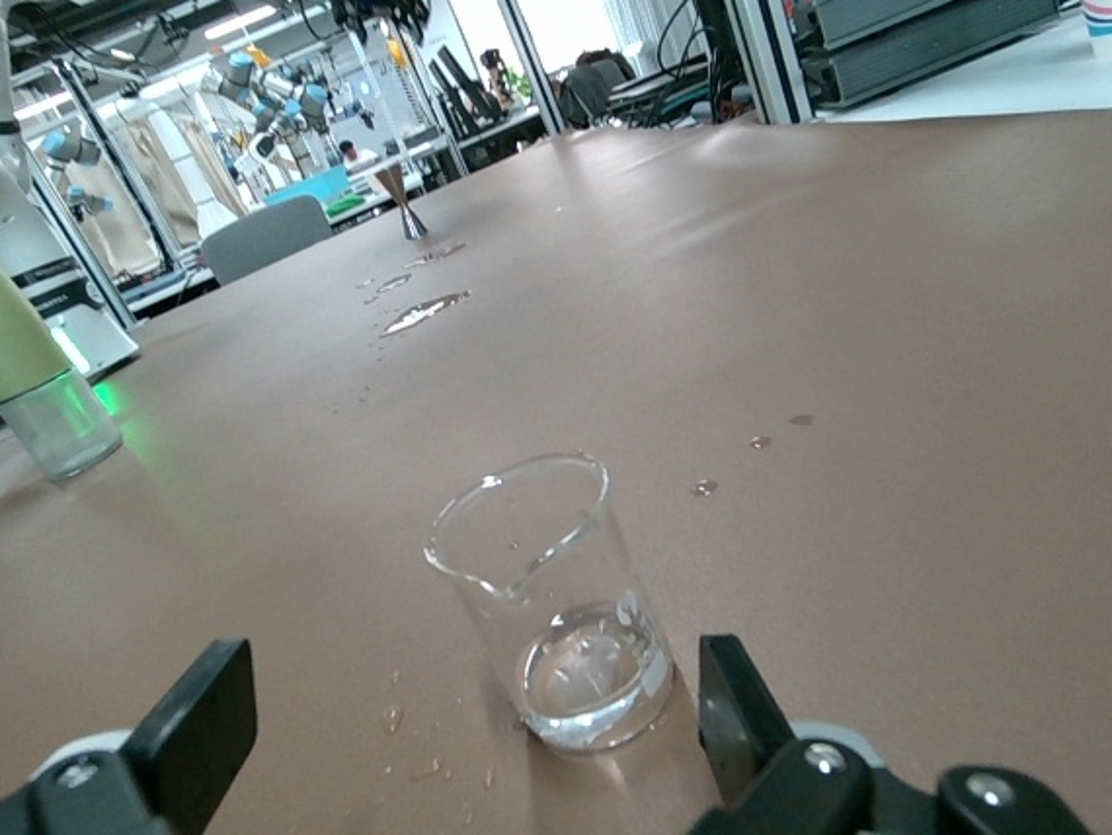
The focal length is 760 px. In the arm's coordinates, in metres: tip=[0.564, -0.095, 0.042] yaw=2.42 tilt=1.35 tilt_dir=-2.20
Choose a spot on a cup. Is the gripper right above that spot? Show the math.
Cup: at (613, 658)
Going straight down, the gripper lands at: (560, 800)
Offset right in the picture ~ 0.023 m
Offset up in the picture ~ 0.016 m
Picture right, in the arm's axes = (cos(yaw), sin(yaw)) = (cos(2.42), sin(2.42)) = (-0.751, 0.661)
Picture up, in the arm's axes = (-sin(yaw), cos(yaw)) = (-0.661, -0.751)
Move = offset right * picture right + offset up * picture up = 0.023 * (-0.751, 0.661) + 0.016 * (-0.661, -0.751) = (-0.028, 0.003) m
Goal = tip + move = (0.564, -0.095) + (-0.028, 0.003) = (0.536, -0.092) m
Distance to move = sqrt((-0.028)**2 + 0.003**2) = 0.028 m
Lined up (within 0.02 m)? 0.028 >= 0.02, so no
